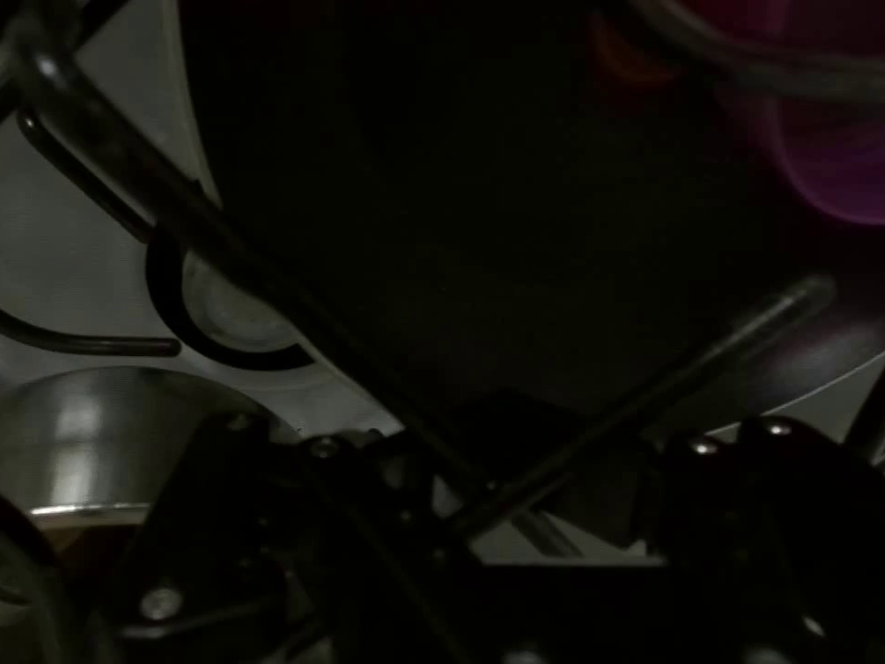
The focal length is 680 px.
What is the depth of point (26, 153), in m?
0.227
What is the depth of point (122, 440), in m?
0.173
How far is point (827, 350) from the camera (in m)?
0.227
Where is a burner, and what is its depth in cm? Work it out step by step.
Position in the image: (224, 324)
Opposite edges: (146, 266), (286, 369)
Apparent size = sqrt((286 - 146)^2 + (369 - 266)^2) = 174 px
Real size: about 7.6 cm
Depth = focal length * real size / apparent size = 680 * 7.6 / 174 = 29.7 cm
